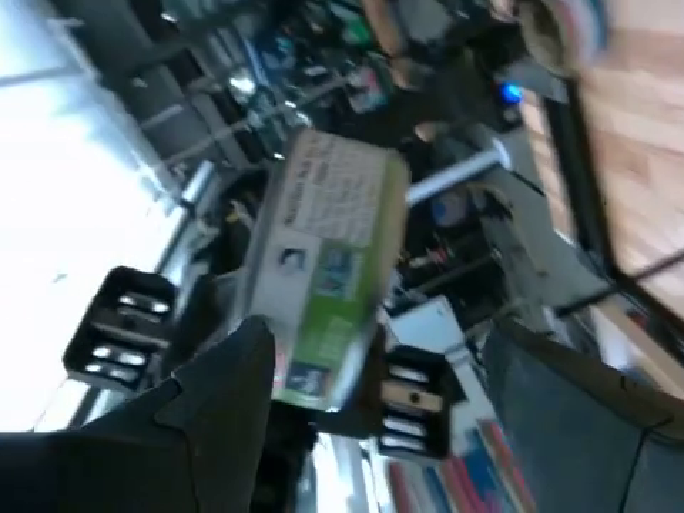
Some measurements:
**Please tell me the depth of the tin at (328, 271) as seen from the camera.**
132 millimeters.

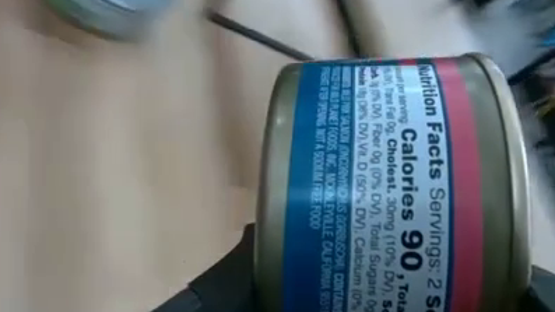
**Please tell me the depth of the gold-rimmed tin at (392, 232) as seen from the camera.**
76 millimeters.

